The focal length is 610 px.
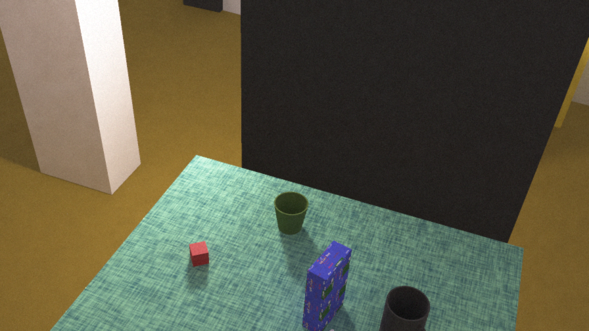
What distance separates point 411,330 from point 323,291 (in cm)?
18.3

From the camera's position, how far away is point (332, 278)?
1.14 meters

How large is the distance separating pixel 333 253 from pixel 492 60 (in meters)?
0.71

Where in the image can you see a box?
(326, 286)

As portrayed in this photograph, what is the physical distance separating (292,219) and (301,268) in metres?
0.12

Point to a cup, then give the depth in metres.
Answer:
(290,207), 1.463 metres

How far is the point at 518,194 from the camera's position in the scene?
174.2 centimetres

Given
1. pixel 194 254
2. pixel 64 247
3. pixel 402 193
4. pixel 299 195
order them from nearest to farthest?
1. pixel 194 254
2. pixel 299 195
3. pixel 402 193
4. pixel 64 247

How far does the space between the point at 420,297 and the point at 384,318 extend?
0.08 meters

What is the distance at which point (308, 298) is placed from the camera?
1.18 metres

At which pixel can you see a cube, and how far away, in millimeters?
(199, 253), 1330 millimeters

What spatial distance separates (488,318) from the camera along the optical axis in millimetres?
1279

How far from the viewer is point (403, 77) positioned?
165.4cm

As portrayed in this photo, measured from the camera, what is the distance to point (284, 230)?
1.43 meters

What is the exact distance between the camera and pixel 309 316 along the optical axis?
47.44 inches

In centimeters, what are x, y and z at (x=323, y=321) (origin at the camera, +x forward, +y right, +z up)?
(120.9, 5.8, -31.2)

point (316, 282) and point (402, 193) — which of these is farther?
point (402, 193)

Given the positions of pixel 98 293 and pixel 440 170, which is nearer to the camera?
pixel 98 293

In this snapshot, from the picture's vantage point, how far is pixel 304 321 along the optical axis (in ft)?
4.02

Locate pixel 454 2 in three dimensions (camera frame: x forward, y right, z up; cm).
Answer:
(148.5, 39.2, 39.9)
